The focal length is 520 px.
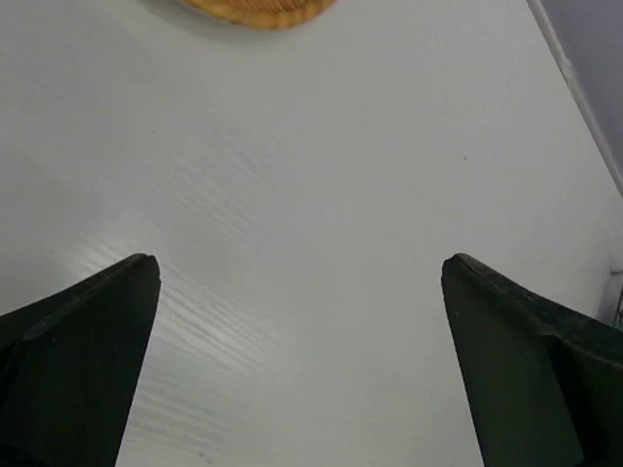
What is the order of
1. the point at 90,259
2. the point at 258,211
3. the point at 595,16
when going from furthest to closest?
the point at 595,16, the point at 258,211, the point at 90,259

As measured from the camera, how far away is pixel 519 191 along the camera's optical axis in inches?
18.42

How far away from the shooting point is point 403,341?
354 mm

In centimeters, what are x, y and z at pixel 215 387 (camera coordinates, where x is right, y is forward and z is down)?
(-4.6, 25.4, 7.4)

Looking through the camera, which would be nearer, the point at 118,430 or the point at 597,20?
the point at 118,430

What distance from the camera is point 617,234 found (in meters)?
0.658

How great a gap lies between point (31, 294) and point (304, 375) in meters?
0.151

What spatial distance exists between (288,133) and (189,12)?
7.9 cm

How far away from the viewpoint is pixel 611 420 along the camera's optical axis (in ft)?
0.219

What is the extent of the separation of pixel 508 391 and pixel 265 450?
202 millimetres

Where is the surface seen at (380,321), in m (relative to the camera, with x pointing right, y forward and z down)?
(0.045, 0.338, 0.057)

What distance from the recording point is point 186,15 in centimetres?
23.6

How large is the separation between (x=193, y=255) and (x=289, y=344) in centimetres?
7.9

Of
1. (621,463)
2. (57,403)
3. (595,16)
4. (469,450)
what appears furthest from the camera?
(595,16)

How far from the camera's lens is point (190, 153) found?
0.788ft

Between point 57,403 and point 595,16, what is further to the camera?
point 595,16

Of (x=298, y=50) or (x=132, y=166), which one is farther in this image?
(x=298, y=50)

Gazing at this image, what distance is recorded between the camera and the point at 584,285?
1.900 ft

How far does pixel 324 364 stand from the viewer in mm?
304

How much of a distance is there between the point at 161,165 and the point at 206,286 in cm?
6.1

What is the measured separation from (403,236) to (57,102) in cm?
22.8

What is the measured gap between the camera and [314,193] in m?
0.295

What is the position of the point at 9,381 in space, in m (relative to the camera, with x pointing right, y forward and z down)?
(-0.048, 0.083, 0.023)
